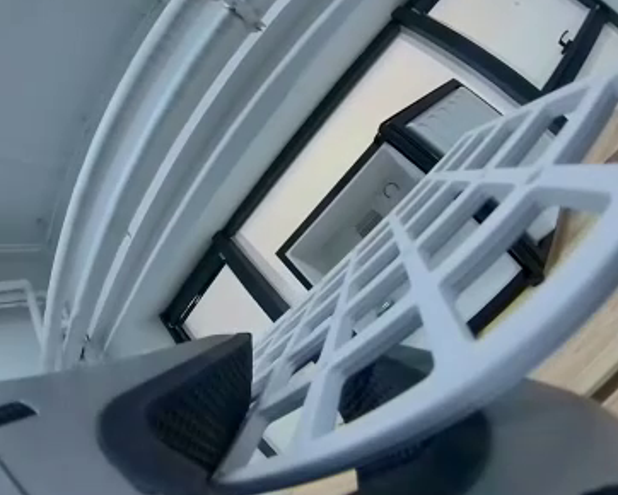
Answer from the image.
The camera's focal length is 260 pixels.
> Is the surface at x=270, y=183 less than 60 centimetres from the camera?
No.
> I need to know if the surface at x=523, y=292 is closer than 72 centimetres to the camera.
Yes.
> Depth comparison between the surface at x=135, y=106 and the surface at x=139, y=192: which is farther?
The surface at x=139, y=192.
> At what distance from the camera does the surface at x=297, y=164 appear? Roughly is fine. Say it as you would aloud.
One hundred thirty-nine centimetres.
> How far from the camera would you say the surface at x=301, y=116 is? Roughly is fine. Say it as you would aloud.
One hundred twenty-four centimetres.
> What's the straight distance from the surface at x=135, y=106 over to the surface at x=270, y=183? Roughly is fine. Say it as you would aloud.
Eighty-two centimetres.
